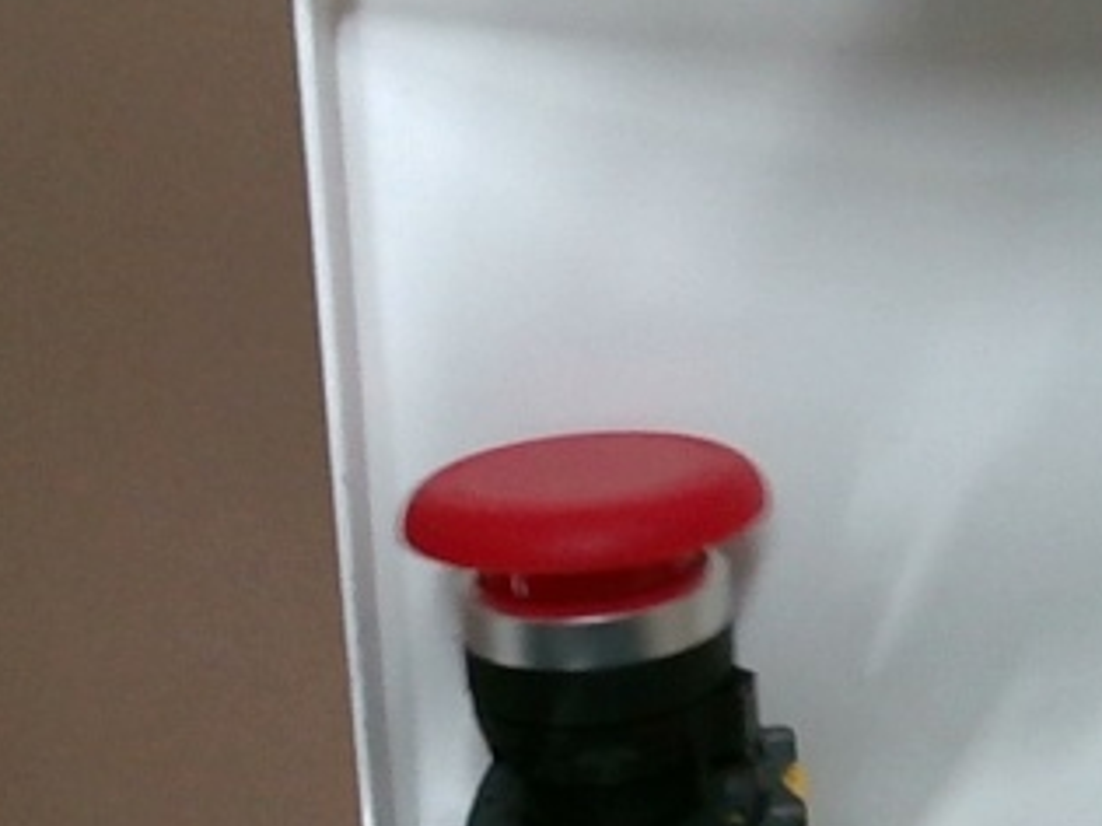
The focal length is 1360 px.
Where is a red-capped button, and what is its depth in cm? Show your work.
Pixel: (568, 519)
Endpoints: (409, 543), (763, 498)
Size in pixels = sqrt((763 - 409)^2 + (543 - 498)^2) = 357 px
Real size ≈ 3.7 cm
Distance = focal length * real size / size in pixels = 1360 * 3.7 / 357 = 14.1 cm
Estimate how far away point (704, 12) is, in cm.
14.5
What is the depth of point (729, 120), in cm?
14.9
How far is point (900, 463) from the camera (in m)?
0.164
